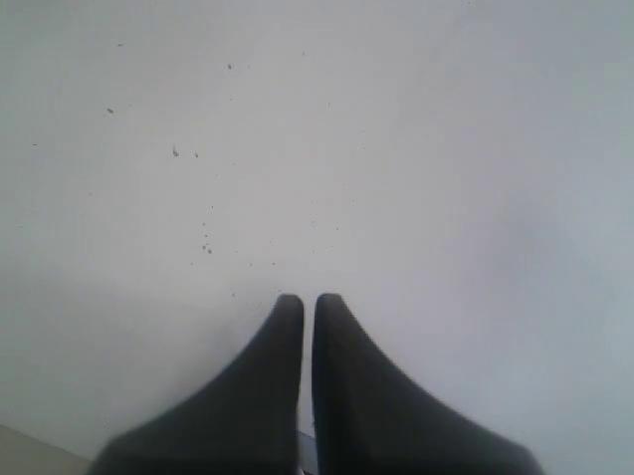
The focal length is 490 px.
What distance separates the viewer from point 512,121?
0.59 m

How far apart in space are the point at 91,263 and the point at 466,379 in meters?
0.52

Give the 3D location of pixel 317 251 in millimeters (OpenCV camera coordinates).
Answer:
(1, 18, 631)

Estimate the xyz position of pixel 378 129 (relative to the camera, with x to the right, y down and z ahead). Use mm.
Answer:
(75, -130, 588)

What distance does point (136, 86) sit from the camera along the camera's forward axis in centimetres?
57.6

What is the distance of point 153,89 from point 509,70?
16.56 inches

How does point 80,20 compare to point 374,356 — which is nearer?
point 374,356

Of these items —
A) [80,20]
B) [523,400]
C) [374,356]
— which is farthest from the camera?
[523,400]

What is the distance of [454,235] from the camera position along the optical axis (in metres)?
0.62

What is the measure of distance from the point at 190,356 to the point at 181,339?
26 millimetres

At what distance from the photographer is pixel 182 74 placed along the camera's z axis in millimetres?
577

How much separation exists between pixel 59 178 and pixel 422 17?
0.47m

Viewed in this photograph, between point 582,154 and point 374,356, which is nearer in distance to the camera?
point 374,356

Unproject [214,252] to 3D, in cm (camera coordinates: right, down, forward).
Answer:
(-13.1, 1.9, 62.6)

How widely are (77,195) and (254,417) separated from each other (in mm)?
608

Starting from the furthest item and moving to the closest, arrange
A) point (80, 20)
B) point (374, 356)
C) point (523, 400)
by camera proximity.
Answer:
point (523, 400) > point (80, 20) > point (374, 356)

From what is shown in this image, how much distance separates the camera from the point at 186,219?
61.4 cm

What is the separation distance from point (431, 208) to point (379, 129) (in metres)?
0.12

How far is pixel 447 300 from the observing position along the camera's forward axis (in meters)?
0.65

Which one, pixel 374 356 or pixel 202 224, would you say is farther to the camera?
pixel 202 224

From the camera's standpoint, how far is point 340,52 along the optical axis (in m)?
0.57

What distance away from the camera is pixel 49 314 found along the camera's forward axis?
624mm

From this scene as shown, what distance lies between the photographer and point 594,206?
0.62m
